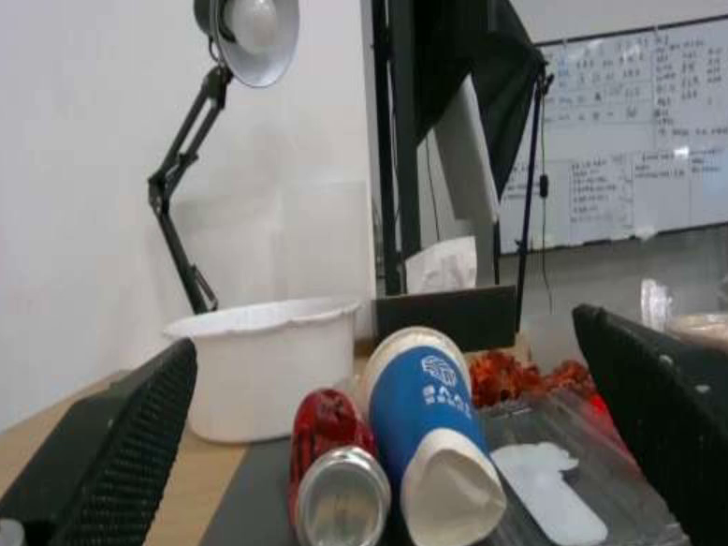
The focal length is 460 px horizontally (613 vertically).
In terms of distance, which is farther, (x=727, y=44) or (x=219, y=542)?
(x=727, y=44)

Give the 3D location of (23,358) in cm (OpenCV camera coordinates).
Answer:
(-63.9, 11.9, 81.2)

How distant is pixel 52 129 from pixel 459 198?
1182 millimetres

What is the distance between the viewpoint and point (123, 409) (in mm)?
84

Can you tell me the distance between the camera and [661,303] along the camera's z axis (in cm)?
47.0

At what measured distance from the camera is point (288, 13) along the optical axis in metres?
0.573

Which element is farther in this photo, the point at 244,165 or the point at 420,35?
the point at 420,35

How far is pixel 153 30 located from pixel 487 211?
938 millimetres

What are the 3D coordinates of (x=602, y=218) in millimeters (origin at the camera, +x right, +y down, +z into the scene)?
(1357, -230, 2683)

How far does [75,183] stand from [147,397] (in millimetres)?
875

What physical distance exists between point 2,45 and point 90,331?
41.2 cm

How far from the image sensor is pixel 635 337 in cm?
9.8

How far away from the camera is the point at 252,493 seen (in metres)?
0.356

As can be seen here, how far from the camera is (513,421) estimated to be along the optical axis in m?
0.411

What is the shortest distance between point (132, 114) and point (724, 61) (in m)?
3.113

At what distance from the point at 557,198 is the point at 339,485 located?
105.84 inches

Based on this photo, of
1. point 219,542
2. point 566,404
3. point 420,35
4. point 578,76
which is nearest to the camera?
point 219,542

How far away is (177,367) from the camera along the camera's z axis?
103mm

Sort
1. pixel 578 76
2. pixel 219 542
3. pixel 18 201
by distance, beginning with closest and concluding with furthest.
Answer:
pixel 219 542
pixel 18 201
pixel 578 76

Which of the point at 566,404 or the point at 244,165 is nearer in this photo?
the point at 566,404

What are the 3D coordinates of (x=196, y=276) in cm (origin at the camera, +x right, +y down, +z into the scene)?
(-26.2, 0.5, 70.1)

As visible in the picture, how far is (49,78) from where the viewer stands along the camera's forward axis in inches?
31.29

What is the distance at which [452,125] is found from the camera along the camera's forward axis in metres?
1.469
